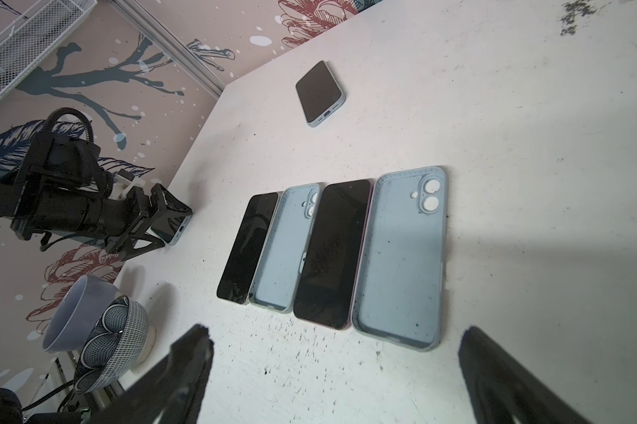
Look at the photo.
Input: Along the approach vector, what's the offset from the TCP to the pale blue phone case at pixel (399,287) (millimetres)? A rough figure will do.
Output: That'd be 102 mm.
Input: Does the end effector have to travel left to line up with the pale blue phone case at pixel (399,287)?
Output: No
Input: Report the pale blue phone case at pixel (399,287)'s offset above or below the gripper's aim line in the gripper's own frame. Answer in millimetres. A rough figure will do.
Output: Move 80 mm down.
